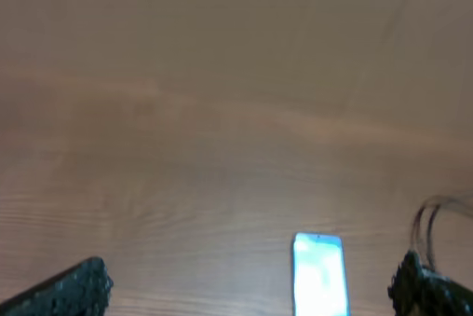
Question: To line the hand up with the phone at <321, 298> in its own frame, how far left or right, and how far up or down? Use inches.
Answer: The sideways and vertical offset from the gripper's axis to the phone at <321, 298> is 3.5 in to the right and 10.6 in down.

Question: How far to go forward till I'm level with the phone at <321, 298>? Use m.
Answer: 0.222 m forward.

